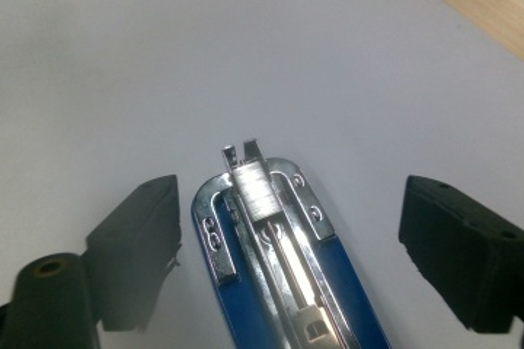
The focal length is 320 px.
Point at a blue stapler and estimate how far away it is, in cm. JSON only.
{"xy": [293, 297], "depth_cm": 10.7}
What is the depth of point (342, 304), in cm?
12.0
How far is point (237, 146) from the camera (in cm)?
17.5
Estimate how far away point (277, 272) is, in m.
0.112
